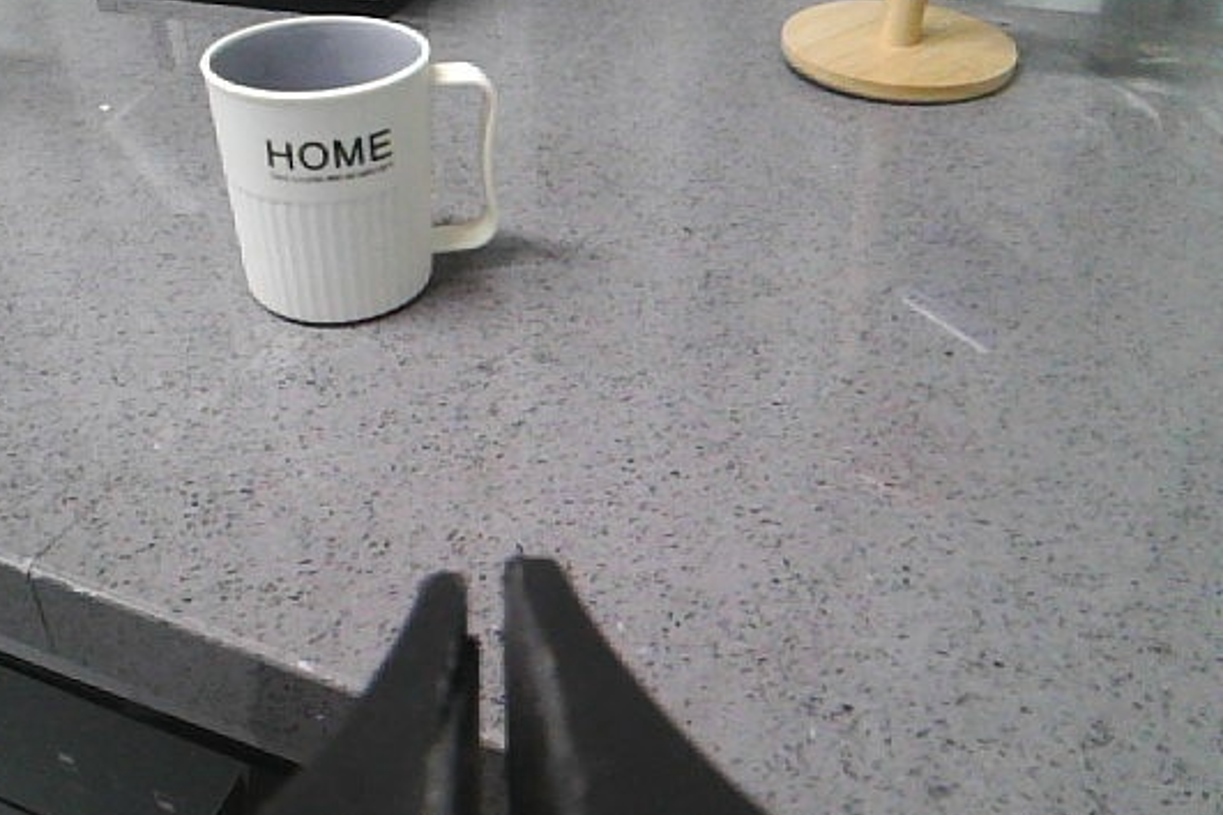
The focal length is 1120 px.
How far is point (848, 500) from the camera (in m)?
0.330
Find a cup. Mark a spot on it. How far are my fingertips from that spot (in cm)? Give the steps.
Where the fingertips would meet: pixel (501, 653), depth ≈ 11.7 cm
Cup: pixel (318, 100), depth ≈ 35.2 cm
Forward = object depth − fingertip depth = 35.2 − 11.7 = 23.5 cm
Right of the fingertips ≈ -5.6 cm
Down from the fingertips ≈ -10.9 cm
Straight-line distance = √(forward² + right² + down²) = √(23.5² + (-5.6)² + (-10.9)²) = 26.5 cm
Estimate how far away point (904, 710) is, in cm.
26.9
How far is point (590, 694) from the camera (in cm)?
8.6
